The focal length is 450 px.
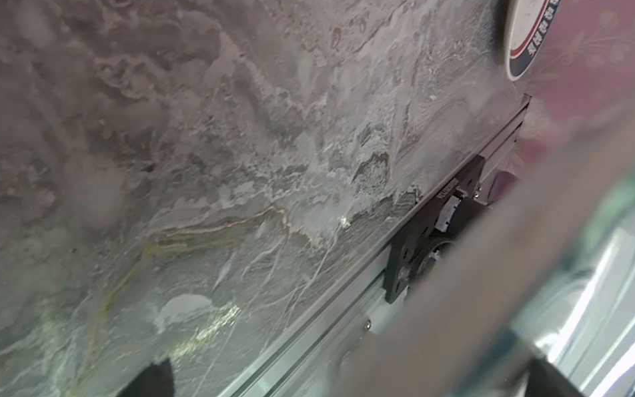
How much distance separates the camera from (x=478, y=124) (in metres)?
0.454

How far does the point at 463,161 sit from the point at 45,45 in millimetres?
419

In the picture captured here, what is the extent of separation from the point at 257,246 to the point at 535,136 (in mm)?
600

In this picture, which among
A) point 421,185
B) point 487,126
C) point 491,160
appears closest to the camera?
point 421,185

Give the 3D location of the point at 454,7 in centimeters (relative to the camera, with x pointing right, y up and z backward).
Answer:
(9.1, 11.9, -27.8)

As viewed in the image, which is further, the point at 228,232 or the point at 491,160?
the point at 491,160

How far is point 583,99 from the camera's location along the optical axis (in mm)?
609

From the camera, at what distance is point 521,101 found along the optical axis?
60.9cm

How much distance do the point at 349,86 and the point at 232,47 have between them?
0.270 ft

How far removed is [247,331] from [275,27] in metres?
0.144

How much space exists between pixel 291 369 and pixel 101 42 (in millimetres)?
239

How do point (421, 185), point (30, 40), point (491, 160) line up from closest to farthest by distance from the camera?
point (30, 40) → point (421, 185) → point (491, 160)

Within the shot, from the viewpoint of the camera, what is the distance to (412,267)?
402mm

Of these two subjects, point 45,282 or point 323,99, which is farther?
point 323,99

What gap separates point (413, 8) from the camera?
0.234m

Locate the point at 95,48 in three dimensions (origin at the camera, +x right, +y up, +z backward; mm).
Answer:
(-55, 35, -111)

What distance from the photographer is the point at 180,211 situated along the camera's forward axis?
16.1cm

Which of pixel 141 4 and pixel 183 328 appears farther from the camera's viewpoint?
pixel 183 328

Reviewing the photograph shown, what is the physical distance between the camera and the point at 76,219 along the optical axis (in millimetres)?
131

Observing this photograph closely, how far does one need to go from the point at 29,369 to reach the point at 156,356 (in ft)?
0.166

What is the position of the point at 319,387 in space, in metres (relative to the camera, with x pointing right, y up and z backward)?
(0.003, -0.129, -0.361)

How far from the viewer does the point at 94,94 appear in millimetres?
117

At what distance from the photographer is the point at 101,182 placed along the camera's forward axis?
131mm
